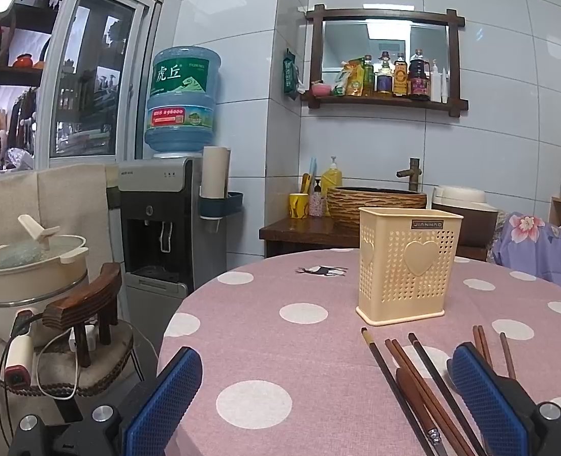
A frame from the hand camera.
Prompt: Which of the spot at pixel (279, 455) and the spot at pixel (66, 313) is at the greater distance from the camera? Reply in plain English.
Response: Out of the spot at pixel (279, 455) and the spot at pixel (66, 313), the one further from the camera is the spot at pixel (66, 313).

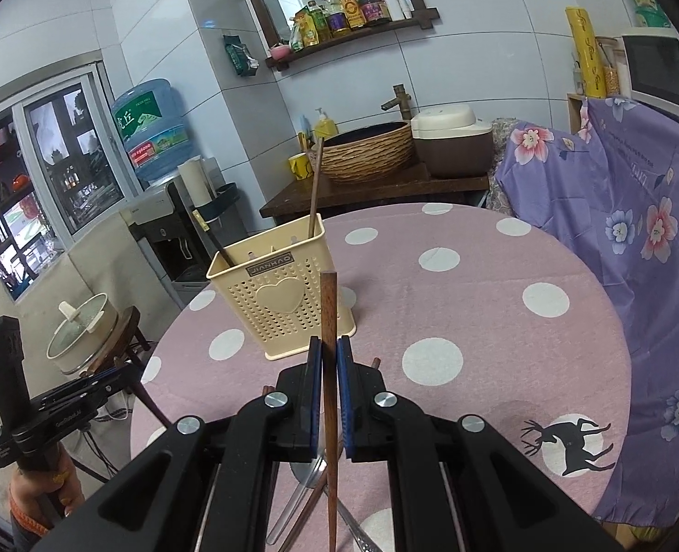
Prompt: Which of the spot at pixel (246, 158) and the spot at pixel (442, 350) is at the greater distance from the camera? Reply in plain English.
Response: Out of the spot at pixel (246, 158) and the spot at pixel (442, 350), the one further from the camera is the spot at pixel (246, 158).

